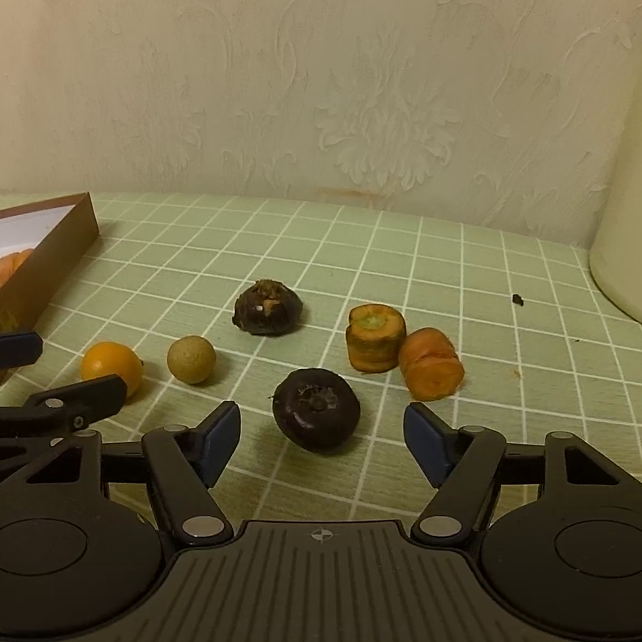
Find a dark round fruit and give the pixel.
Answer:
(316, 408)
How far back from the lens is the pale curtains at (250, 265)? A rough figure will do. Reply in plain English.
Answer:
No pale curtains in view, so I can't say.
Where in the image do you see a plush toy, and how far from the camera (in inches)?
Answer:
I can't spot any plush toy.
